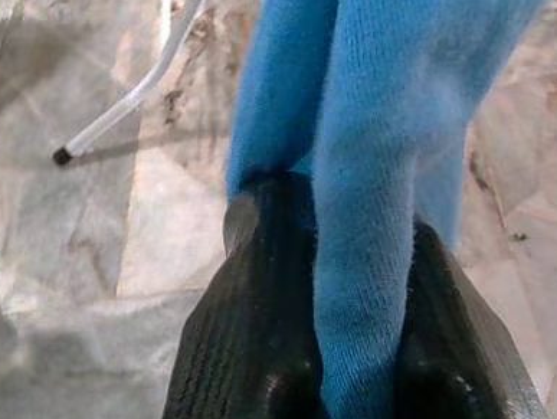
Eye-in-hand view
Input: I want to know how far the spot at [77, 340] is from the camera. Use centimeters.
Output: Around 86.3 cm.
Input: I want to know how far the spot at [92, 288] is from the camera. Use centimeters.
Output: Around 90.0 cm.
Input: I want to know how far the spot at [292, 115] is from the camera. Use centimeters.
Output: Around 8.3 cm.
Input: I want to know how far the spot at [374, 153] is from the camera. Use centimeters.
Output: Around 6.2 cm.
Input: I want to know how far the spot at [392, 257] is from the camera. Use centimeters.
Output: Around 6.2 cm.
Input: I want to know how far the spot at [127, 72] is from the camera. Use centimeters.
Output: Around 112.8 cm.
